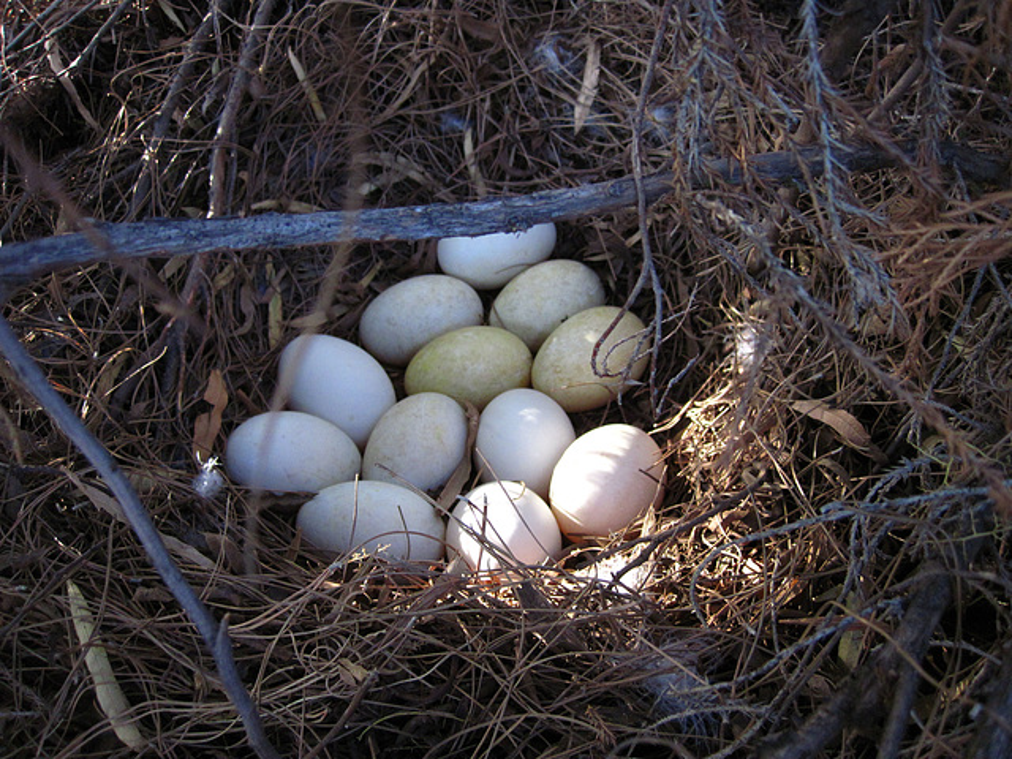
Q1. How far away does the eggshell at [373, 522] sit from the point where this was shot? No need to be exact. Answer in a sentence.
A1. From the lens, the eggshell at [373, 522] is about 478 millimetres away.

Q2. Could you tell me how long the eggshell at [373, 522] is in the real world? No need to be exact. Answer in a sentence.
A2. The estimated length of the eggshell at [373, 522] is 62 millimetres.

Q3. In the actual world, the eggshell at [373, 522] is how far from the dry leaf at [101, 672]? No need to be exact. Answer in a sentence.
A3. The distance from the eggshell at [373, 522] to the dry leaf at [101, 672] is 125 millimetres.

